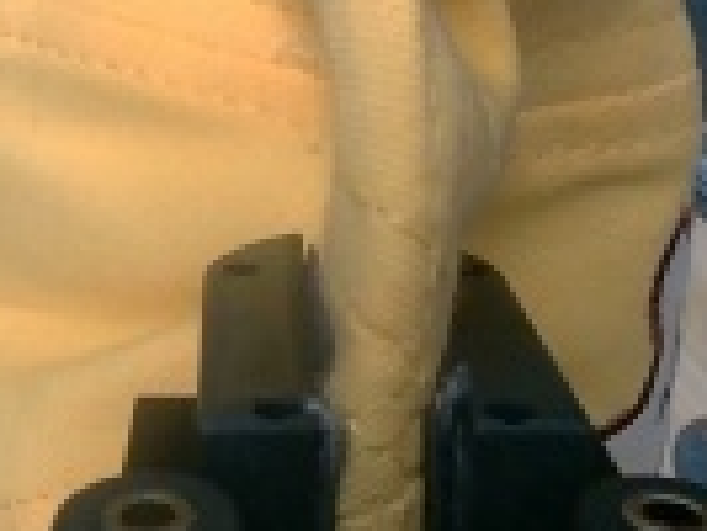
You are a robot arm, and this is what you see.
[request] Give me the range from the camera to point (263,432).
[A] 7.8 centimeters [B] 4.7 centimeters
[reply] [A]
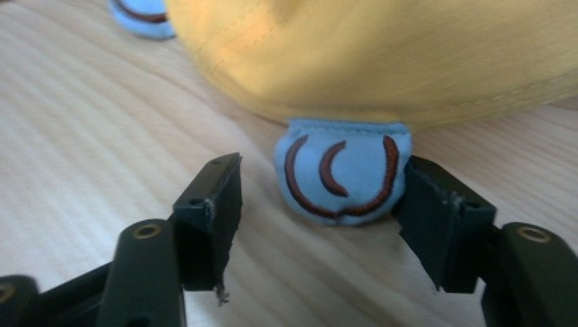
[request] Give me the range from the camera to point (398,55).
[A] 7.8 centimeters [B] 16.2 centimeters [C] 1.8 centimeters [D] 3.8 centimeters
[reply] [A]
